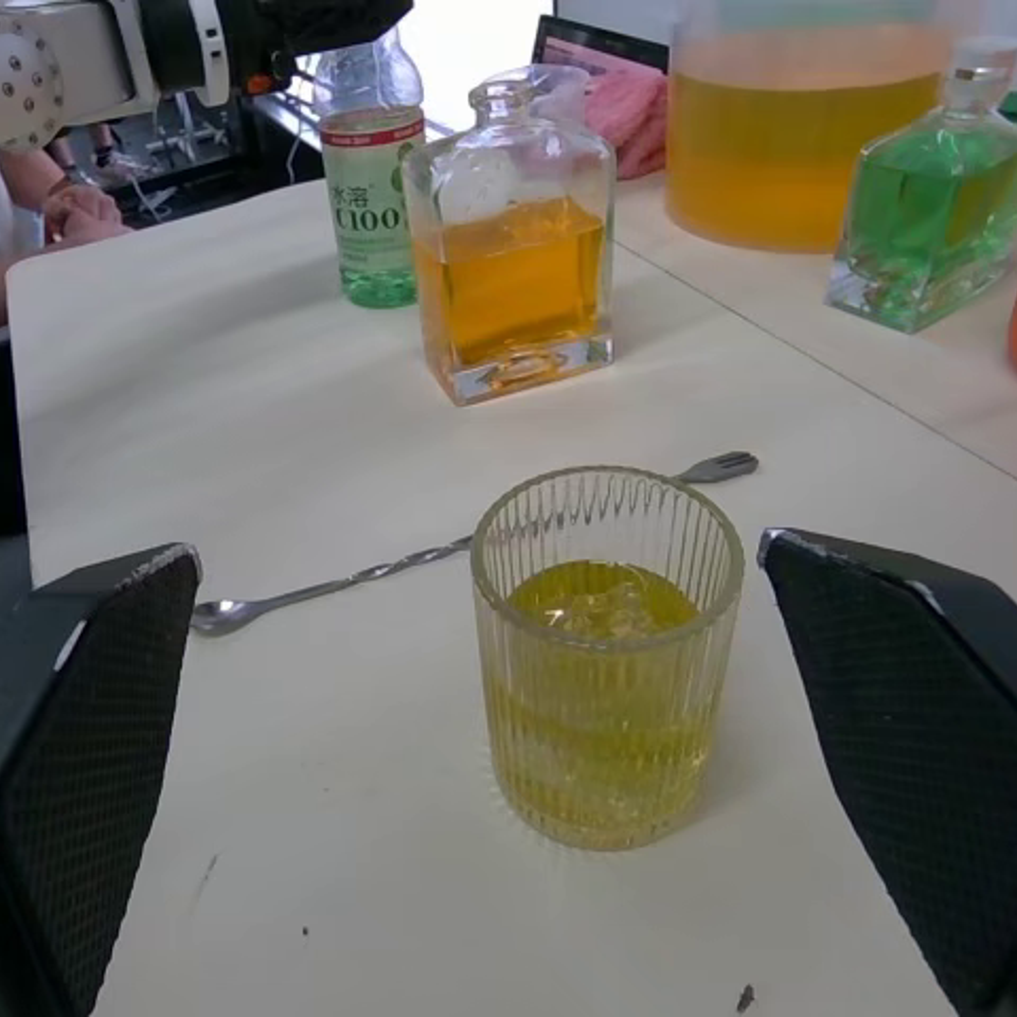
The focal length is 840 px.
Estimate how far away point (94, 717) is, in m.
0.071
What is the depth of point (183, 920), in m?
0.245
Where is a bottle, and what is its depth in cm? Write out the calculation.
Pixel: (367, 94)
Endpoints: (361, 46), (399, 306)
Apparent size = sqrt((399 - 361)^2 + (306 - 46)^2) = 263 px
Physical size: about 14.9 cm
Distance = focal length * physical size / apparent size = 840 * 14.9 / 263 = 47.6 cm
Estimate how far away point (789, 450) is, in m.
0.376
